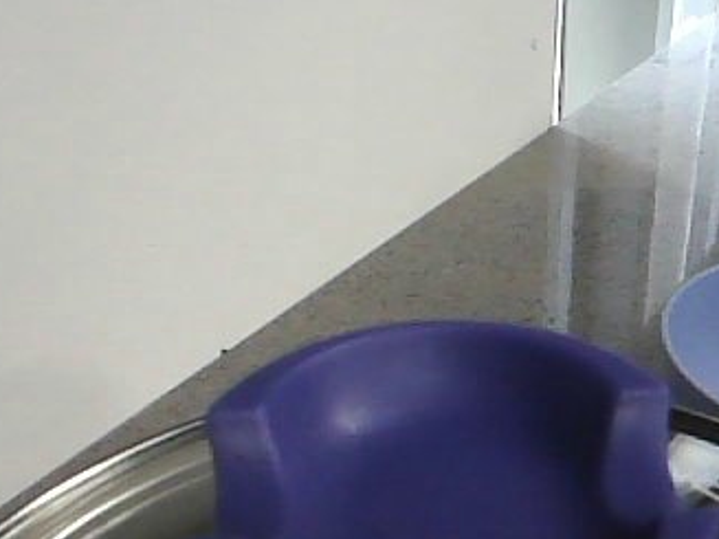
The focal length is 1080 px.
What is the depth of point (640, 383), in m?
0.132
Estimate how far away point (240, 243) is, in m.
0.492
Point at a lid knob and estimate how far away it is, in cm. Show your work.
Position in the image: (458, 500)
Opposite edges: (216, 504), (687, 504)
Apparent size = 687 - 216 = 471 px
Physical size: about 5.2 cm
Depth = focal length * physical size / apparent size = 1080 * 5.2 / 471 = 11.9 cm
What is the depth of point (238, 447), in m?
0.127
